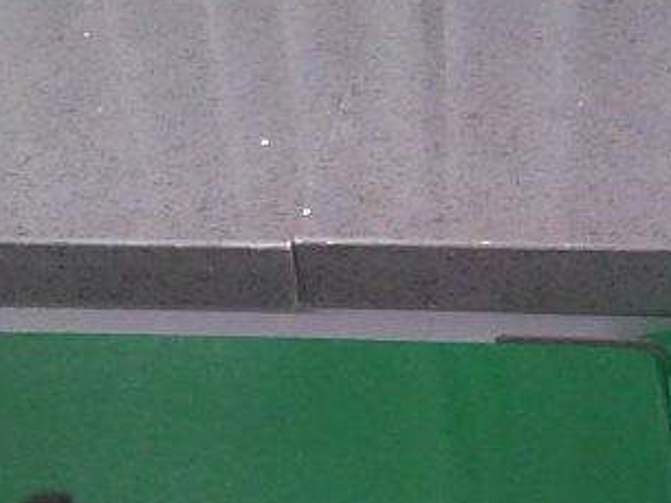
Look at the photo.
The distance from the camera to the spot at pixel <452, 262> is 535 mm.
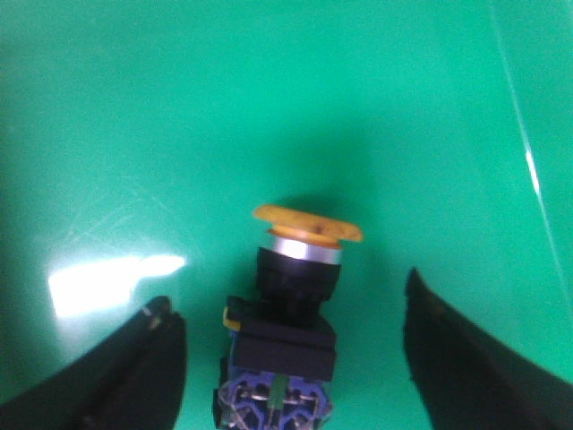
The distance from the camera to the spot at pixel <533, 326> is 176 mm.
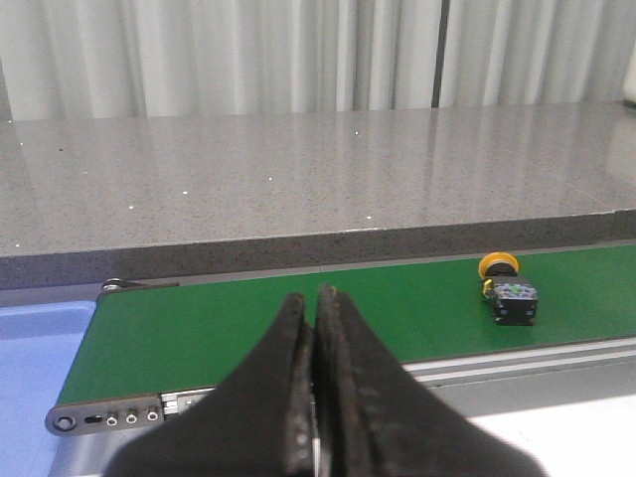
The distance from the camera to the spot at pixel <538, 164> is 788 mm.
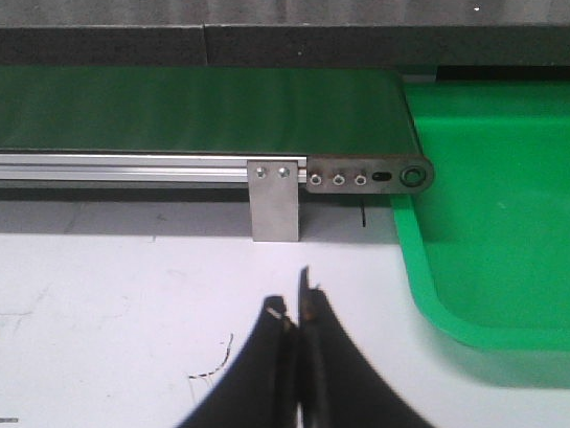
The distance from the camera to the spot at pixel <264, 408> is 72 mm.
